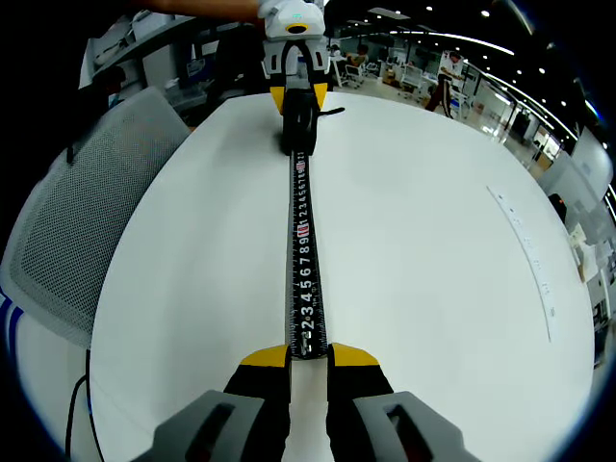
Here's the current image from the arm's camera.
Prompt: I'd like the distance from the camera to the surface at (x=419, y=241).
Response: 188 millimeters

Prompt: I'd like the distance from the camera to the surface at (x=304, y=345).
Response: 123 millimeters

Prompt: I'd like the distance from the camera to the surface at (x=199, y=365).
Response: 116 millimeters

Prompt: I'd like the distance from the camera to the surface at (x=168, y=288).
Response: 147 millimeters

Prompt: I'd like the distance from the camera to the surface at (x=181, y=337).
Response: 126 millimeters

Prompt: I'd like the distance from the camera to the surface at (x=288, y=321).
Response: 140 millimeters

